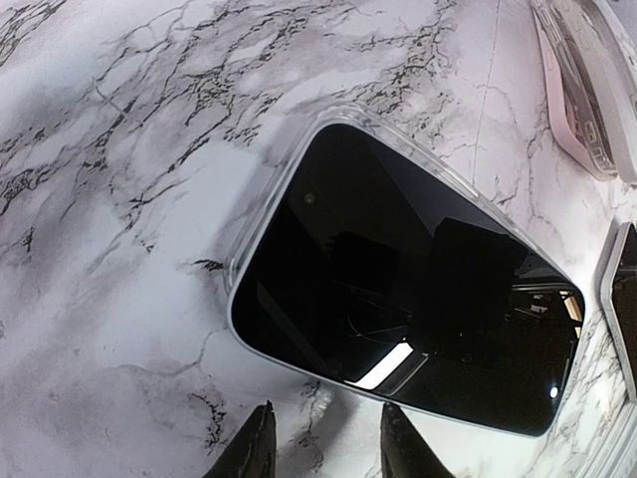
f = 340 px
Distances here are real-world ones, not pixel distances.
distance point (36, 240) and point (242, 219) Answer: 7.0 cm
how far is it point (396, 311) to point (365, 204) Answer: 3.2 cm
Range to point (396, 311)? Answer: 9.5 cm
distance camera point (36, 240) Answer: 8.0 cm
Say the depth of point (266, 78). Answer: 10.8 cm
